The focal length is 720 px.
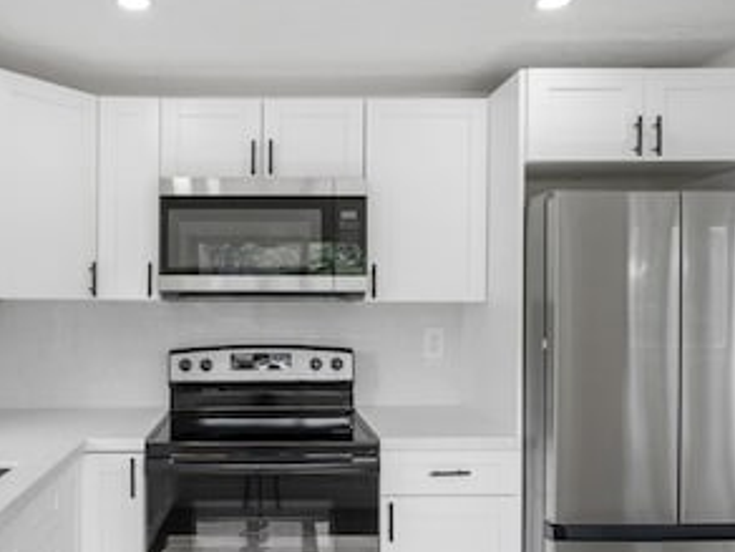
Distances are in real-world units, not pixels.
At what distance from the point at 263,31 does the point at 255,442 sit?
1.43m

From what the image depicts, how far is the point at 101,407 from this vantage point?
3.02 metres

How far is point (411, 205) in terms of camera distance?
2899 millimetres

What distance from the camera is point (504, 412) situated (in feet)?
8.86

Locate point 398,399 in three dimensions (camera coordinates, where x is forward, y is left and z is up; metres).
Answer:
(3.21, -0.12, -0.54)

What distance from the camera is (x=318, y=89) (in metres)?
3.13

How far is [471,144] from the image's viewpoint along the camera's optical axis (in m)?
2.95

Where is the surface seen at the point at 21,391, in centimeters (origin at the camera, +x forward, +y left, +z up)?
(296, 152, -51)

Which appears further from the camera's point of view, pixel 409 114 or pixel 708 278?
pixel 409 114

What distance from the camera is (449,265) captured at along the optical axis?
2.92 m

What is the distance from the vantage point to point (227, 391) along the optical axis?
2916mm

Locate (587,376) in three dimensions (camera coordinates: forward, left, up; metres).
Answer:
(2.39, -0.67, -0.32)

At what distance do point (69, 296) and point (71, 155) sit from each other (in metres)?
0.54

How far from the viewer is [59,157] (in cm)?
261

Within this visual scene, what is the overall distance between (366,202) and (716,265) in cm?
117

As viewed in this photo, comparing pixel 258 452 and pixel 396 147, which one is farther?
pixel 396 147

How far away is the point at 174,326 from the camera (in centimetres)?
307

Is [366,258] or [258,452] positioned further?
[366,258]

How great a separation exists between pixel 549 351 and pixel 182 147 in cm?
154

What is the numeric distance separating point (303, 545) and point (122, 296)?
1169 mm

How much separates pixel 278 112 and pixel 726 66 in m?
1.71
